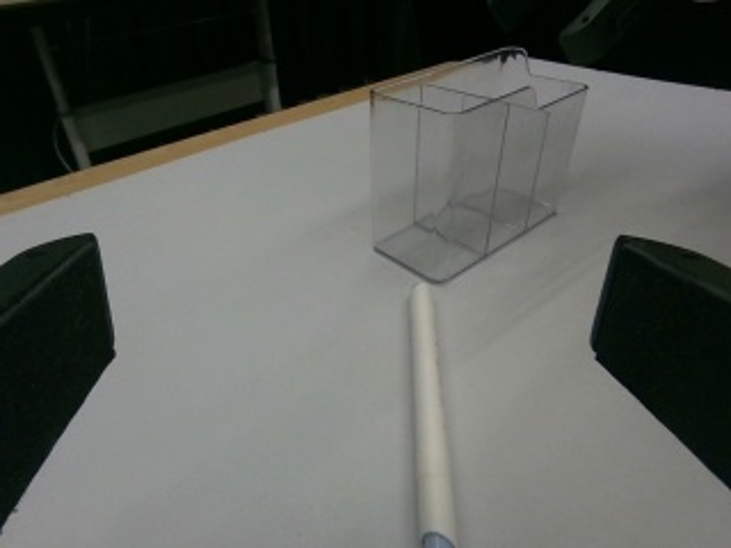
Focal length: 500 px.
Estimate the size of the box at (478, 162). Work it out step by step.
Physical size ≈ 13.2 cm
Endpoints: (478, 58), (478, 261)
Size in pixels = 261 - 58 = 203 px
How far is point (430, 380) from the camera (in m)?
0.223
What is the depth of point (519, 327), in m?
0.262
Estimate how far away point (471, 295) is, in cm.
28.6
